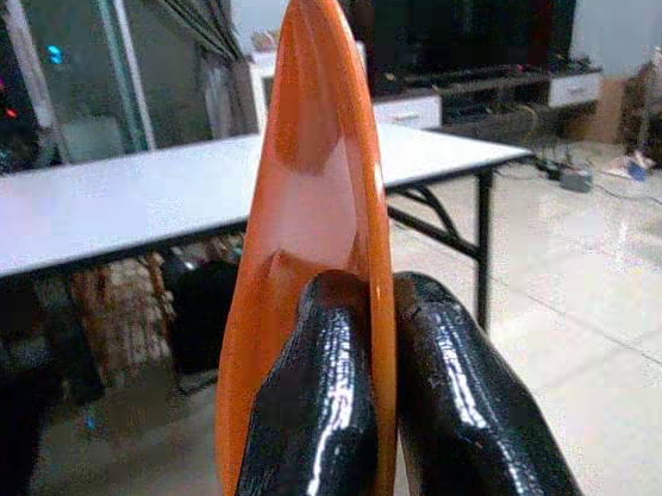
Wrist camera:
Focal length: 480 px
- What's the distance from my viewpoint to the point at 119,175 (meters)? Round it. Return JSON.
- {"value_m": 0.94}
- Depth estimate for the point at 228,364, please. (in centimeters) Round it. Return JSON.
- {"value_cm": 23}
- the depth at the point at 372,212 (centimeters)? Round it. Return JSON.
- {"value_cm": 8}
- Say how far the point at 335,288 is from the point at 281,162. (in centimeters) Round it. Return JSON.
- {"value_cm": 10}
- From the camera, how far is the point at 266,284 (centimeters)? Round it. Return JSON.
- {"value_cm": 20}
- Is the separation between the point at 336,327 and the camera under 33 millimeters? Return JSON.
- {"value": false}
